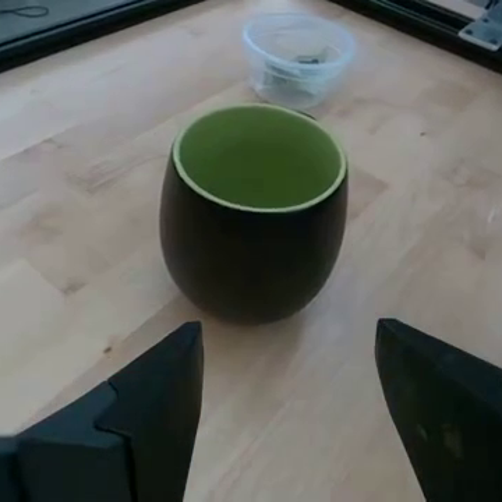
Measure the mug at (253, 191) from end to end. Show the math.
Actual size ≈ 11.9 cm
Opposite edges: (253, 103), (253, 322)
Size in the image = 322 - 103 = 219 px
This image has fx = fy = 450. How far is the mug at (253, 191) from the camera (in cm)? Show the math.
Distance = focal length * actual size / size in the image = 450 * 11.9 / 219 = 24.5 cm
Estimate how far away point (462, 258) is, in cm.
33.4
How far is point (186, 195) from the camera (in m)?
0.208
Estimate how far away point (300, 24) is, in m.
0.467
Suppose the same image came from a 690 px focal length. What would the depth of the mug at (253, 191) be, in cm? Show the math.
Distance = focal length * actual size / size in the image = 690 * 11.9 / 219 = 37.5 cm
